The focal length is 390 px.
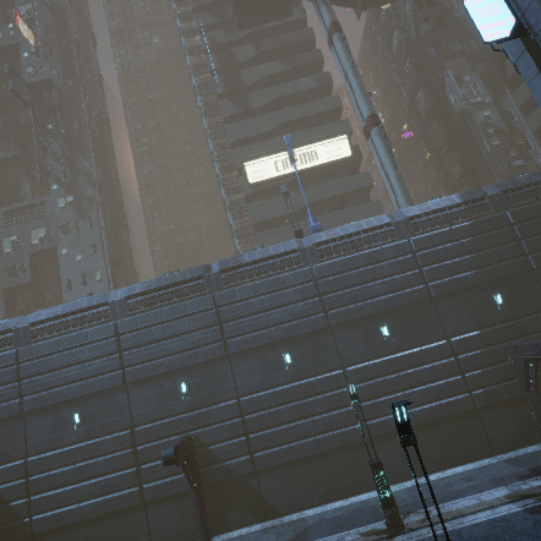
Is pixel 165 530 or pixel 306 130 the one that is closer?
pixel 165 530

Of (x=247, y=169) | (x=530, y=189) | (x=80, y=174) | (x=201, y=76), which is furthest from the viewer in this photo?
(x=201, y=76)

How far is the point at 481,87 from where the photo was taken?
123 ft

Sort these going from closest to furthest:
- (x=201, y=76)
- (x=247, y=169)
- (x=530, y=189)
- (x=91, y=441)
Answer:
(x=91, y=441)
(x=530, y=189)
(x=247, y=169)
(x=201, y=76)

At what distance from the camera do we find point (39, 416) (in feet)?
73.5

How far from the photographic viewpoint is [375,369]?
21913mm

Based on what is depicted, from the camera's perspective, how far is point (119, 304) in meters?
23.8

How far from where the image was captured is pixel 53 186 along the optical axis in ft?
134

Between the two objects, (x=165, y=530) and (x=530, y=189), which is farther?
(x=530, y=189)

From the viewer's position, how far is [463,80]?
37.8 meters

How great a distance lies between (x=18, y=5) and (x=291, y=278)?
48226 mm

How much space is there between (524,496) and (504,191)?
54.2 feet

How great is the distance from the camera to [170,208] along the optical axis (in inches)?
2744

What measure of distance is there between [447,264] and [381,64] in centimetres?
3970

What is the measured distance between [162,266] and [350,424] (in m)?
49.2

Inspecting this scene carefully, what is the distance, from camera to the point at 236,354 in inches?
891

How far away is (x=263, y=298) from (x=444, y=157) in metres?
29.9

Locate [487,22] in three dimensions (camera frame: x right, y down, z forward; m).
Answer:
(7.09, -8.13, 12.40)

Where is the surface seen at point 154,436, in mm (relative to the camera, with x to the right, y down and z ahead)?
(-6263, 8850, 21710)

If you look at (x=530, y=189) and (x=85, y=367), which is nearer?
(x=85, y=367)

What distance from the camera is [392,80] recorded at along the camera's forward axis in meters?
49.5

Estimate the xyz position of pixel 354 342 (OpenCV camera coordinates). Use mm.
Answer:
(4674, 3929, 22472)

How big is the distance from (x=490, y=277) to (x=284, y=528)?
667 inches
